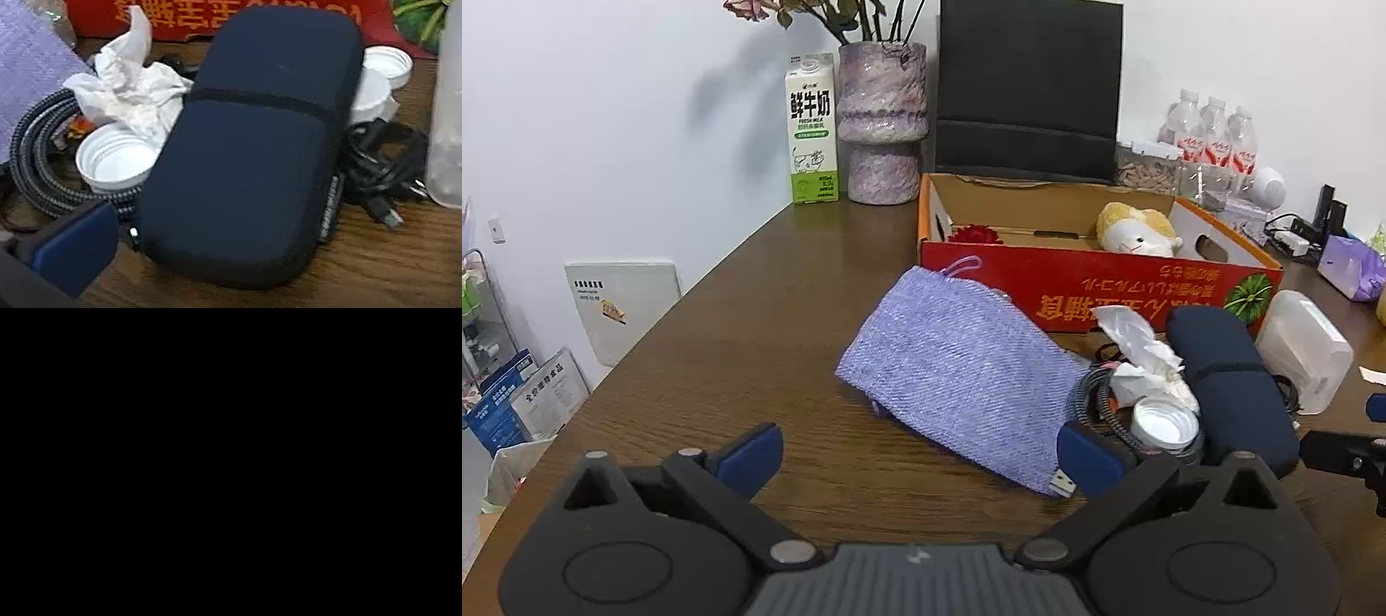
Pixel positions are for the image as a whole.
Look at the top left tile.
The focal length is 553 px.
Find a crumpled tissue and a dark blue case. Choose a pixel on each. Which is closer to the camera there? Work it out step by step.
Crumpled tissue: at (131, 85), depth ≈ 24.1 cm
Dark blue case: at (257, 147), depth ≈ 21.1 cm
Comparison: 21.1 < 24.1
Closer to the camera: dark blue case
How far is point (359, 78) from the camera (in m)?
0.250
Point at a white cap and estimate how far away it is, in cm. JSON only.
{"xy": [116, 160], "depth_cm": 23.7}
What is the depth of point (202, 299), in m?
0.193
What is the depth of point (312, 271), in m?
0.201
